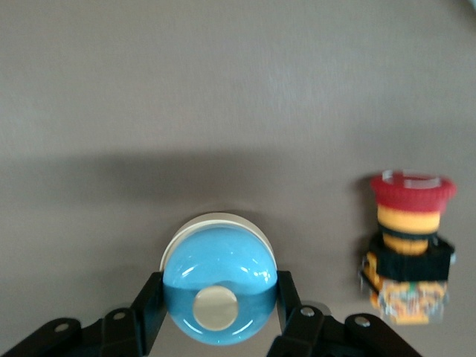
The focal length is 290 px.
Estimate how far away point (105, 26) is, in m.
0.15
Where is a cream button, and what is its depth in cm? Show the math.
Position in the image: (216, 304)
Edges: (215, 285), (215, 330)
Apparent span = 330 - 285 = 45 px
True span: about 1.9 cm
Depth = focal length * true span / apparent span = 290 * 1.9 / 45 = 12.2 cm
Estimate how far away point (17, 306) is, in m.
0.17
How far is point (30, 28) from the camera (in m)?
0.15
